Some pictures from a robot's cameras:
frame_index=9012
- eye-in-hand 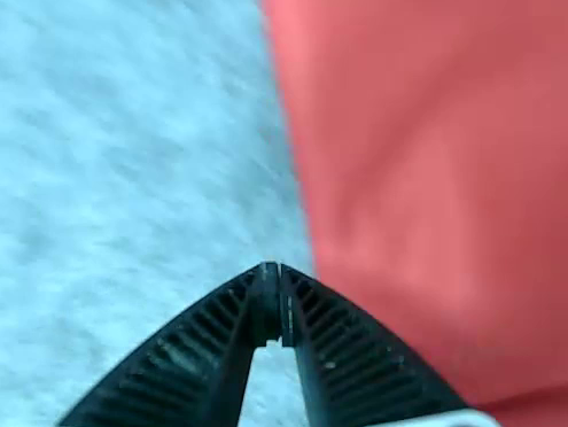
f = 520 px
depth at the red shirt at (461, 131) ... 159 millimetres.
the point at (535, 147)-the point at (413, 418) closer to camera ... The point at (413, 418).
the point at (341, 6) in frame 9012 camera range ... 149 millimetres.
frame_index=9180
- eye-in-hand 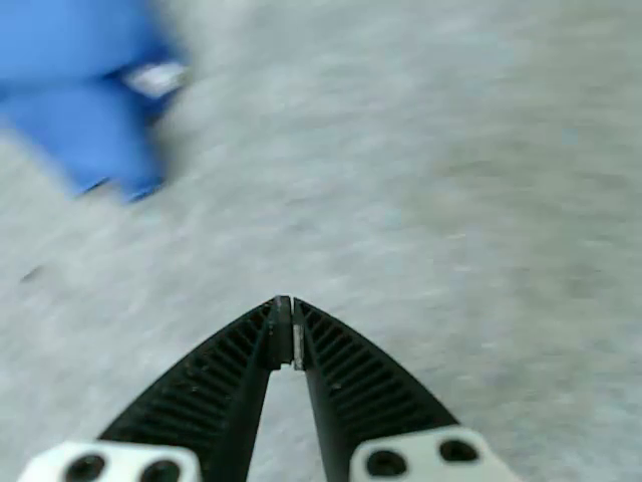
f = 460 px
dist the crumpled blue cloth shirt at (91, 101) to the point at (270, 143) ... 76 millimetres.
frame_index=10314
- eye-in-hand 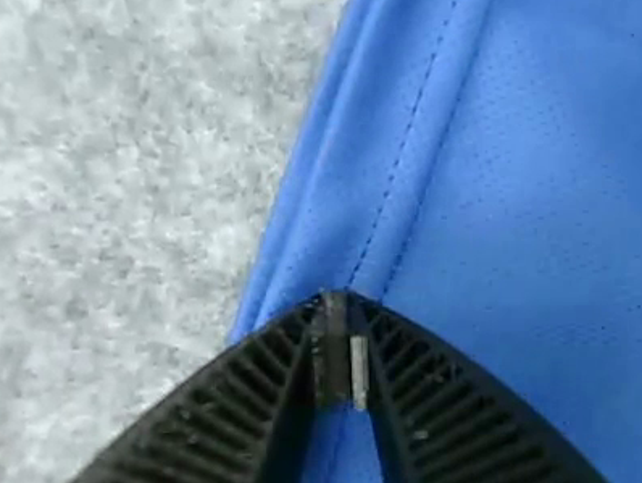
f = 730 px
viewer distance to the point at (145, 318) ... 125 millimetres.
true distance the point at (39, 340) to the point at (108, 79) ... 44 millimetres.
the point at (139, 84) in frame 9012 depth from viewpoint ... 157 millimetres.
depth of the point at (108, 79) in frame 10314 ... 116 millimetres.
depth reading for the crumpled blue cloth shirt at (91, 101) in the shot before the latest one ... 191 millimetres.
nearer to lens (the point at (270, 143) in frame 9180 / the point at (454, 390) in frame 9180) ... The point at (270, 143) in frame 9180.
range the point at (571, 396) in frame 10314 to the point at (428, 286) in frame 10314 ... 34 millimetres.
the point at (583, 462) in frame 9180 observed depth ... 269 millimetres.
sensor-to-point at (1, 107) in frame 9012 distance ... 157 millimetres.
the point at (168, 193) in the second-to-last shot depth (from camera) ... 216 millimetres.
